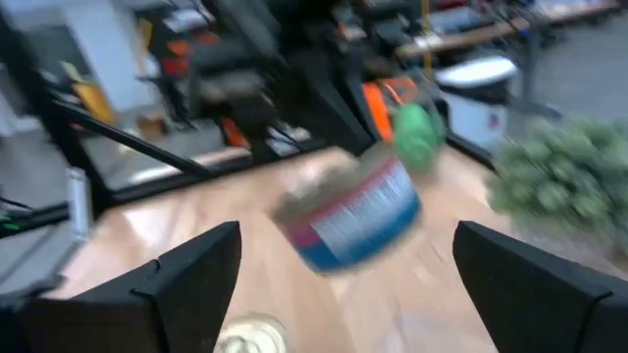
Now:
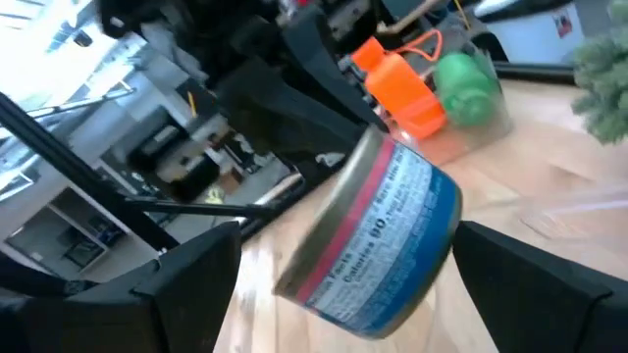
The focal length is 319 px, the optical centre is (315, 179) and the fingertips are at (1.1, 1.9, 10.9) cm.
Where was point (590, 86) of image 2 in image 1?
[499, 172]
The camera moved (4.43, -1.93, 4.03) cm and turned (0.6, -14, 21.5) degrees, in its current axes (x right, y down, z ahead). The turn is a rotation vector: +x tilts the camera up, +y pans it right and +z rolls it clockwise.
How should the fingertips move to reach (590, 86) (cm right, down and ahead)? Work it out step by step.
Match in image 1: (499, 172)
Lens distortion: small, but there's too little parallax to triangulate reliably
Depth ≈ 24.0 cm
Right of the camera ≈ 21.0 cm
Down from the camera ≈ -7.1 cm
From the fingertips = (right, down, depth) - fingertips = (21.0, -7.1, 24.0) - (1.1, 1.9, 10.9) = (19.9, -9.0, 13.1) cm
Between the fingers? no
